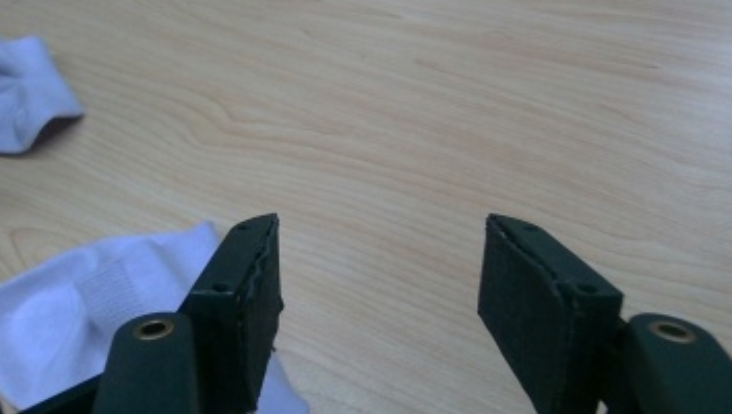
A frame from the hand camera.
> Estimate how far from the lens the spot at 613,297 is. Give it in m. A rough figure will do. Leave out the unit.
0.07
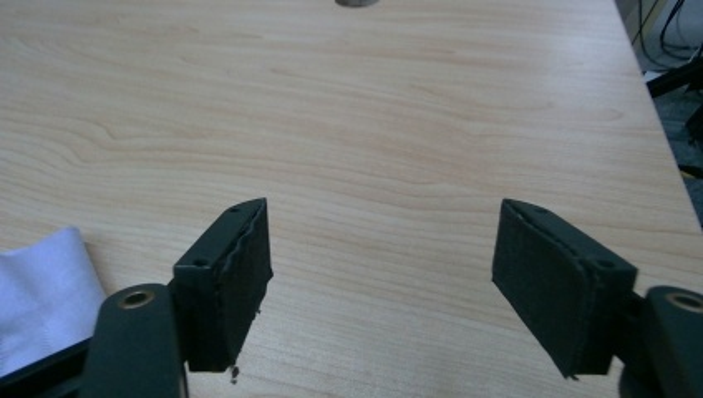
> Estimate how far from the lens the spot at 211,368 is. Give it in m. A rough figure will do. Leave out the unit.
0.07
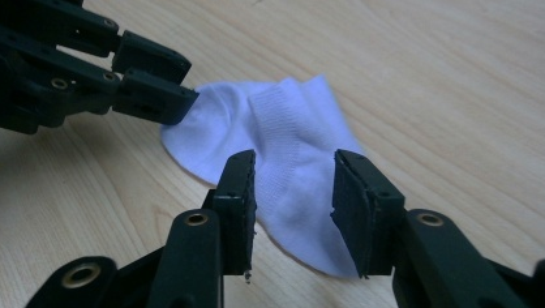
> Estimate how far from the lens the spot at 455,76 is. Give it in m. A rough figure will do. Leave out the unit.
0.19
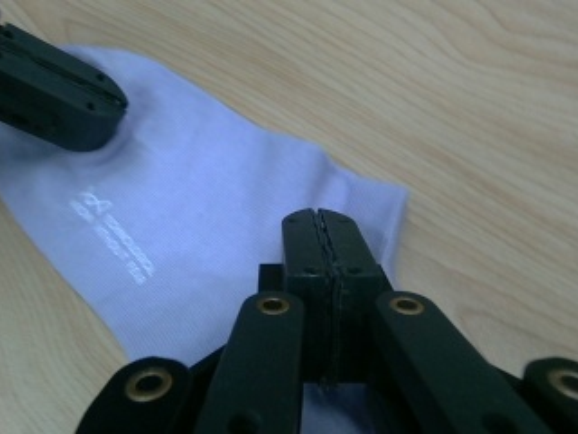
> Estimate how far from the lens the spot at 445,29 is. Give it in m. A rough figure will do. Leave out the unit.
0.17
